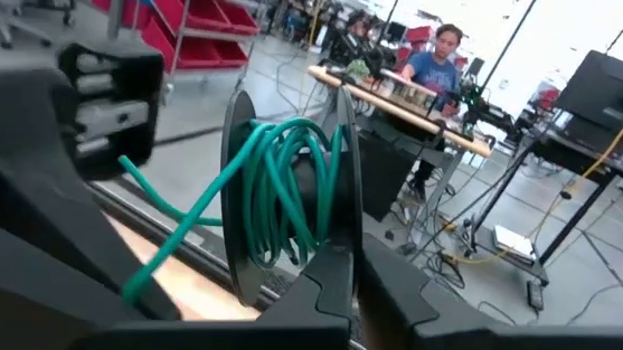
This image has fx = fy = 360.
(1) Which sits closer to the camera, the spot at <110, 202> or the dark spool @ <308, 183>, in this frame?
Solution: dark spool @ <308, 183>
(2) In the actual world, the spot at <55, 136> is how far from the spot at <110, 202> in cm? Leave out the unit.
Solution: 47.3
(3) Estimate how far from the lens the spot at <166, 274> is. I need it in cm. Leave out the unit.
Solution: 46.0
(4) Is the spot at <462, 200> nearer than 200 cm to the camera or not? Write 1 for yes and 0 for no.
Solution: 0
(5) What's the camera's distance to the spot at <196, 145> in cm? Leave out the unit.
Solution: 248.8
(6) How far does the spot at <466, 200> lie from the point of view of this shot in cm? Leave out the unit.
Solution: 318.3
(7) Distance of the spot at <466, 200> relative to the dark spool @ <308, 183> in cm? Leave out the unit.
Solution: 337.8
